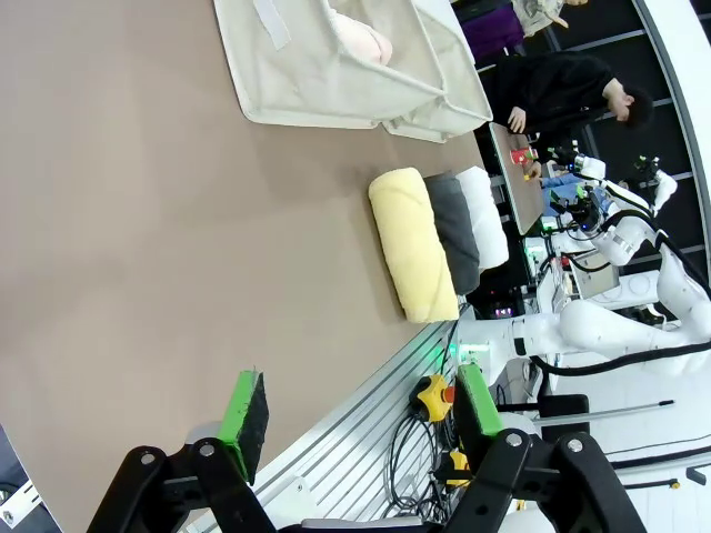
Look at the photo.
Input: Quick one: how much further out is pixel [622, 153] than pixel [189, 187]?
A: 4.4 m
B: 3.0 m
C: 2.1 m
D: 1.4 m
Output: B: 3.0 m
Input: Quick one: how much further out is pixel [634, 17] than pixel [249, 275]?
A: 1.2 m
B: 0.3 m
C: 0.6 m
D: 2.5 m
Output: D: 2.5 m
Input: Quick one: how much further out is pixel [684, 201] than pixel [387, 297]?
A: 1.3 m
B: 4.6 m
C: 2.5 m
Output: C: 2.5 m
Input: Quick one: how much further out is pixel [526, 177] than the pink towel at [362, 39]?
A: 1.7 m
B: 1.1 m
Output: A: 1.7 m
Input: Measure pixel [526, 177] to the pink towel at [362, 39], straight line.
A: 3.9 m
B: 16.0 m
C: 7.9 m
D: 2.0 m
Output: D: 2.0 m
